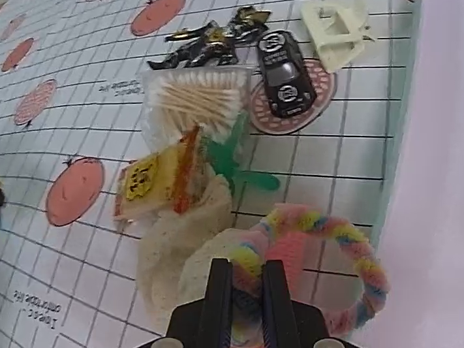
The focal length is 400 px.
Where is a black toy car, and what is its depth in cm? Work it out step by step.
Location: (284, 81)
Edge pixels: (262, 81), (305, 65)
Span in the image = sqrt((305 - 262)^2 + (81 - 65)^2) = 46 px
True span: about 3.1 cm
Distance from the camera = focal length * true span / span in the image = 400 * 3.1 / 46 = 27.0 cm
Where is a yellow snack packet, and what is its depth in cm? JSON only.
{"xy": [156, 185], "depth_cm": 21.7}
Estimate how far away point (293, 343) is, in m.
0.08
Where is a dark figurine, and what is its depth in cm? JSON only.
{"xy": [202, 48], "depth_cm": 30.6}
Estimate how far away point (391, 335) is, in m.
0.18
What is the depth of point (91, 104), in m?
0.37
